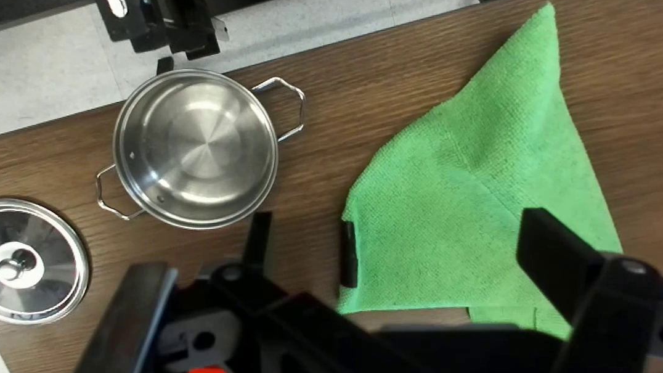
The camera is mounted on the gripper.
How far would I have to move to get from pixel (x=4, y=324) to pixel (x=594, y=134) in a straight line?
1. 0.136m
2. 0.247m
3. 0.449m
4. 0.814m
3
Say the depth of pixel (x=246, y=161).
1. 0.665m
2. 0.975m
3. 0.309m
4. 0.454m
3
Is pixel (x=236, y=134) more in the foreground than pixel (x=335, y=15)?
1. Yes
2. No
1
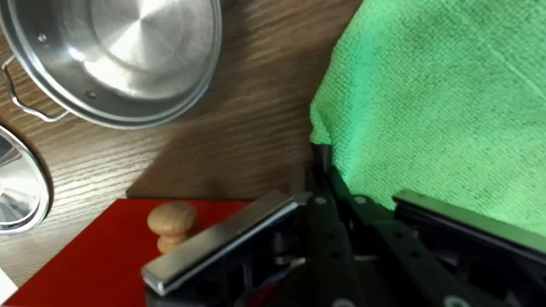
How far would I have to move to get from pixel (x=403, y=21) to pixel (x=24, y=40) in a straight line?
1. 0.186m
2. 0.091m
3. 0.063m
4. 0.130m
1
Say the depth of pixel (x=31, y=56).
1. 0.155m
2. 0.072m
1
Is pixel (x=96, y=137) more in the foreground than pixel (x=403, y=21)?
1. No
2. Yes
1
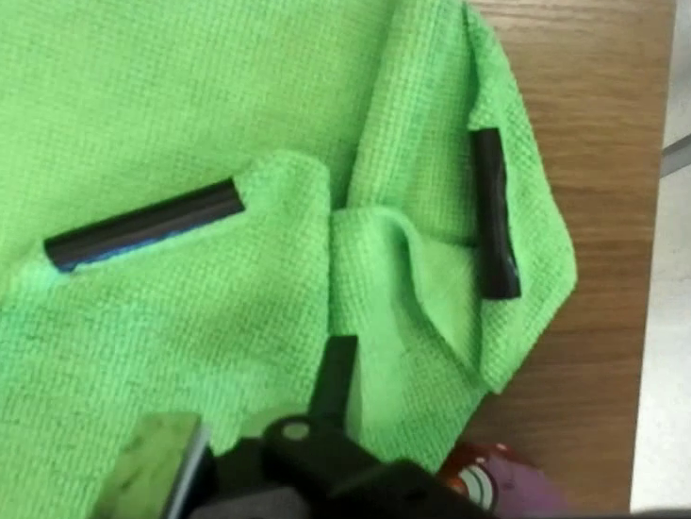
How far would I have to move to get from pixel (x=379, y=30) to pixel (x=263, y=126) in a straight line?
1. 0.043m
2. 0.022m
1
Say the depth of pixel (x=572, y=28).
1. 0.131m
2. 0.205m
2
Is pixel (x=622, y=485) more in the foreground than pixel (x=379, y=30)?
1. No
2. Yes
1
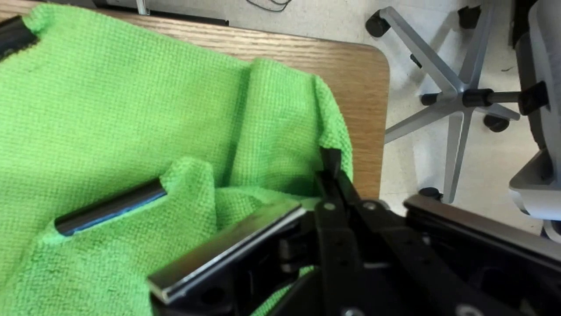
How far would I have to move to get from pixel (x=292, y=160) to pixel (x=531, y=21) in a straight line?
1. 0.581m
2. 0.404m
1
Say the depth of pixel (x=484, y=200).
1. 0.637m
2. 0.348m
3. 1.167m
3
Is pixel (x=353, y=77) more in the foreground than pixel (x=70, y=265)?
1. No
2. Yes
1
